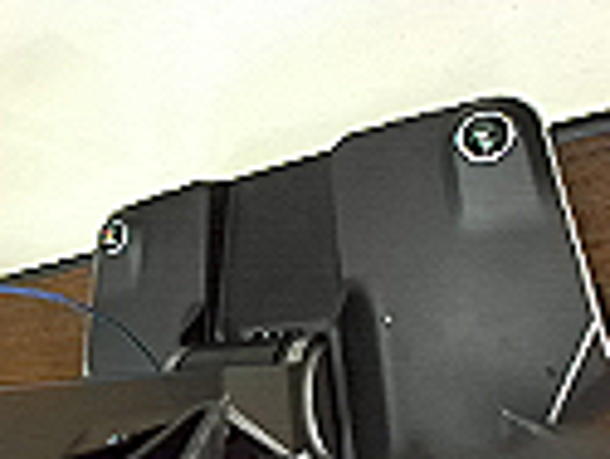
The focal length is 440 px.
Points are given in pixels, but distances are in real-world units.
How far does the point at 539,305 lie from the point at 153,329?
1.548 ft

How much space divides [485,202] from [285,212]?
0.841ft

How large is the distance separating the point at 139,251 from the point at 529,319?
518 millimetres

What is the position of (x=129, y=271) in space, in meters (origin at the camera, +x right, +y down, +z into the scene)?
(-0.263, 0.062, 0.655)

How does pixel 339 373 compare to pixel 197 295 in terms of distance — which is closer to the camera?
pixel 339 373

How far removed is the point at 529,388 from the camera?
0.400 m

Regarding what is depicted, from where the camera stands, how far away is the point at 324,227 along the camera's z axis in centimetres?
55.6

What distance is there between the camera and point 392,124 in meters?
0.505

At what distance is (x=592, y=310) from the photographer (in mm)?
387

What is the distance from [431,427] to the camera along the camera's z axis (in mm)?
426

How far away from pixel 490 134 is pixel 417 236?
0.128 m

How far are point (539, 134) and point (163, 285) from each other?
497 millimetres

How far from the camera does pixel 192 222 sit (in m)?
0.620

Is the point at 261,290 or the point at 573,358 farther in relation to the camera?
the point at 261,290

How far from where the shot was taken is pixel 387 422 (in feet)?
1.443

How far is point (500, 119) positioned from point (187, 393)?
390 millimetres

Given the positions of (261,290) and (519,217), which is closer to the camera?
(519,217)

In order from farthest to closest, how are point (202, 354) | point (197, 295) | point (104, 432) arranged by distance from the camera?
point (197, 295) > point (202, 354) > point (104, 432)

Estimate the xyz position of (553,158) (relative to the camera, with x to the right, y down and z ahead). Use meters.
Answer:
(0.241, -0.069, 0.432)

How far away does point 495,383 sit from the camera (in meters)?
0.414

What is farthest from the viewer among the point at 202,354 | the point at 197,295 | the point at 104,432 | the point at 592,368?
the point at 197,295

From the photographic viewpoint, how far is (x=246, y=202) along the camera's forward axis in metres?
0.640

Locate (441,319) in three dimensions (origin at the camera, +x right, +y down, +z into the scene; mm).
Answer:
(136, 91, 444)
